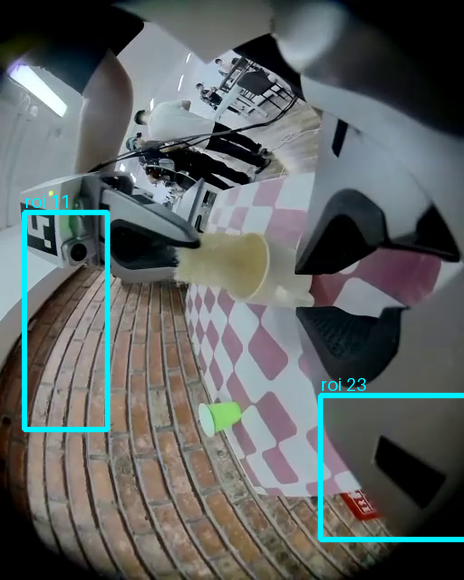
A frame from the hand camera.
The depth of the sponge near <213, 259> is 13.2 centimetres.
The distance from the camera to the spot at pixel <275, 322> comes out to 22.2 centimetres.
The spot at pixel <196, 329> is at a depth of 54.4 centimetres.
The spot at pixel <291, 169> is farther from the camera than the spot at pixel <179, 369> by 70.8 centimetres.
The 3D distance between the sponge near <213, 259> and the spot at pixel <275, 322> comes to 15.4 centimetres.
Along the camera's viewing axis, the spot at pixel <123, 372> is 33.3 centimetres out.
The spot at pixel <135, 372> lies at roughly 35.3 centimetres from the camera.
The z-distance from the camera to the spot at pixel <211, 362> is 39.8 centimetres.
